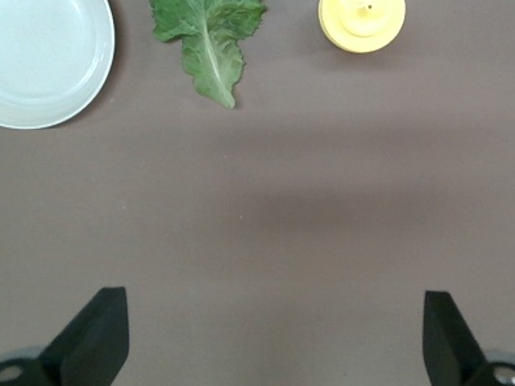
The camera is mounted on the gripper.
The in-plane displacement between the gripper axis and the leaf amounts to 0.095 metres to the left and 0.138 metres up.
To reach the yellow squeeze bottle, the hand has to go right.
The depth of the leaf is 0.504 metres.
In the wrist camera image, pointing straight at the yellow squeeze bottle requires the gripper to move up.
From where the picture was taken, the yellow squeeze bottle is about 0.352 metres away.
